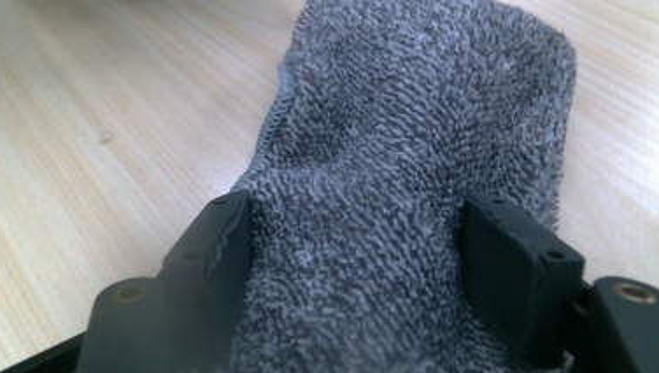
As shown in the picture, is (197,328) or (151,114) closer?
(197,328)

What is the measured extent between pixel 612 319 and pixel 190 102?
14.0 centimetres

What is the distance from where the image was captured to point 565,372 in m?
0.073

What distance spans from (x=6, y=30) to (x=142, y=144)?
98mm

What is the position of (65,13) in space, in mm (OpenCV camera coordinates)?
(-121, -79, 172)

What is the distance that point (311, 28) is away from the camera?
123 millimetres

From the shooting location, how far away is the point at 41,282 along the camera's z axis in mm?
110

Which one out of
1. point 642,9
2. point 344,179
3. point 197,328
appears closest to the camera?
point 197,328

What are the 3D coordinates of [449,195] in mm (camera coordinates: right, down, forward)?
(28, 2, 89)

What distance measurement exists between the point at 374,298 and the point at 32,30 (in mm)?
189

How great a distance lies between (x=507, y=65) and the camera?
10.1cm

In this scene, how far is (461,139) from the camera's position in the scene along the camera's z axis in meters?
0.092

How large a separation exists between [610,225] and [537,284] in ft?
0.245

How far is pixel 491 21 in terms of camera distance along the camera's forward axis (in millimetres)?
103

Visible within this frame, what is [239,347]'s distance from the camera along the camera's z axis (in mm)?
77

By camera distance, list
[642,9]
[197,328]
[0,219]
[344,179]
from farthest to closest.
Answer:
[642,9] → [0,219] → [344,179] → [197,328]

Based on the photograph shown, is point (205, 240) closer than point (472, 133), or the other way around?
point (205, 240)

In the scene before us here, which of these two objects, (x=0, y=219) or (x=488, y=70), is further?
(x=0, y=219)

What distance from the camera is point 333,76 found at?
106 millimetres

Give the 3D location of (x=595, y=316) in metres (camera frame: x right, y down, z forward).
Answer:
(0.043, 0.021, 0.061)

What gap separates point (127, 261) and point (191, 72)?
0.080 metres

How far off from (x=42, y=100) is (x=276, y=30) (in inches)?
3.81

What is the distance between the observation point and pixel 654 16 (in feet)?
0.565
